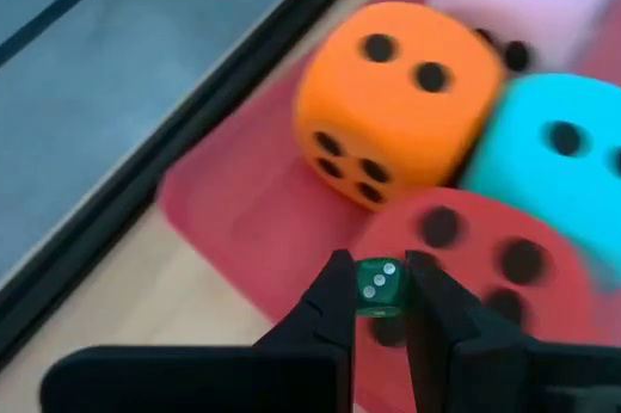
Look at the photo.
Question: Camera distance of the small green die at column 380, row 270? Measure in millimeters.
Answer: Roughly 97 mm from the viewpoint.

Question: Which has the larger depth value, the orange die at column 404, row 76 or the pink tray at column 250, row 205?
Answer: The pink tray is deeper.

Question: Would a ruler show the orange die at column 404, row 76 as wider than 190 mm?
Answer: no

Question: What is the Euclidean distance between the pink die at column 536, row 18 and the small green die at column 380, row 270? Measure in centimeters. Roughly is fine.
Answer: My estimate is 15 cm.

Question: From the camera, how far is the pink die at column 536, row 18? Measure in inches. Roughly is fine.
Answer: I'd say 7 in.

